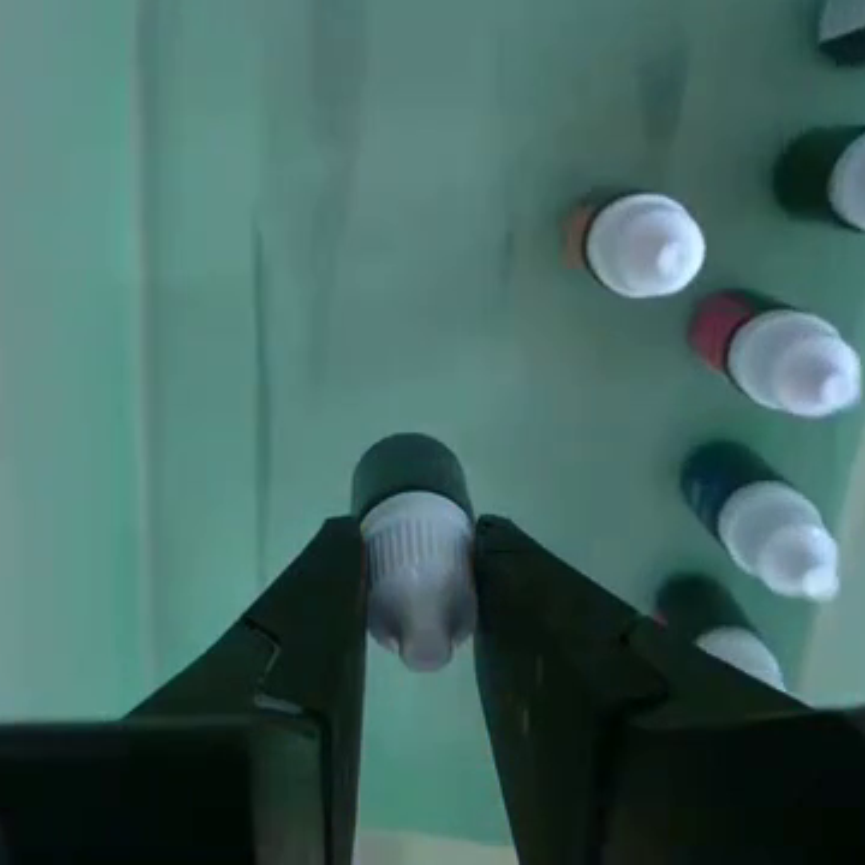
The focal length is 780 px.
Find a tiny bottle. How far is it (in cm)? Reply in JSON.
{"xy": [774, 347], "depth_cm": 13.6}
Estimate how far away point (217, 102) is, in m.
0.17
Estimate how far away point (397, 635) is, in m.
0.10
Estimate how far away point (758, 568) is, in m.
0.15
